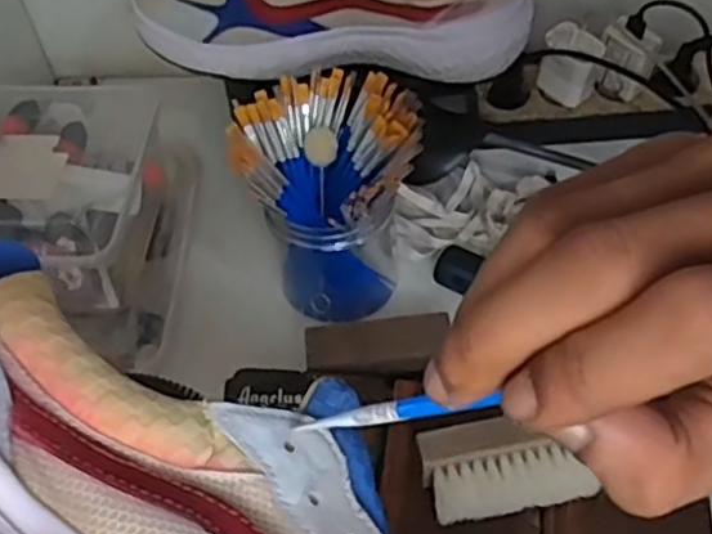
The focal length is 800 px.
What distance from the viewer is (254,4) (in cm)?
58.4

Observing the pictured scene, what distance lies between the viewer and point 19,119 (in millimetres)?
572

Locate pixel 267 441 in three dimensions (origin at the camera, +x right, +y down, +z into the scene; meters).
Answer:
(-0.026, 0.052, 0.234)

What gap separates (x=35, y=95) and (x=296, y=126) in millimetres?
218

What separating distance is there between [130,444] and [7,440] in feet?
0.105

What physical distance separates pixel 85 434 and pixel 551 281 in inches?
5.14

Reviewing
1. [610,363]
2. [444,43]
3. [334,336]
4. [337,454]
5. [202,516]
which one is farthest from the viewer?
[444,43]

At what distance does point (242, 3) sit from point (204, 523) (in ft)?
1.512

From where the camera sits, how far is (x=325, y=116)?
533mm

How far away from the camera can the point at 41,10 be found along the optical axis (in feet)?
2.430

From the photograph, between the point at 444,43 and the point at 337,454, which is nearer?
the point at 337,454

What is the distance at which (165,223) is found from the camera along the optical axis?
2.029ft

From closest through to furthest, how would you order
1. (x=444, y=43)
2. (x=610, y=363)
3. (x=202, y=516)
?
(x=610, y=363) < (x=202, y=516) < (x=444, y=43)

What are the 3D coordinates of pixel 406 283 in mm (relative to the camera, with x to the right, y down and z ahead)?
(37, 13, 593)

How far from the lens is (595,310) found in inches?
6.37

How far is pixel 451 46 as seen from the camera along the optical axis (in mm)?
592

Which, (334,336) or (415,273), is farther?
(415,273)

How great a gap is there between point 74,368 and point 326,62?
1.441ft

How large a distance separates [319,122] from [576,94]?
222mm

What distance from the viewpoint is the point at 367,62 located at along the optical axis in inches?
24.34

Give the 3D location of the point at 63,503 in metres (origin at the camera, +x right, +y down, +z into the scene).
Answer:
(-0.074, 0.060, 0.198)

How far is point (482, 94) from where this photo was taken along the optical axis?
649 millimetres

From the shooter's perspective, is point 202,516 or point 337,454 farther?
point 337,454
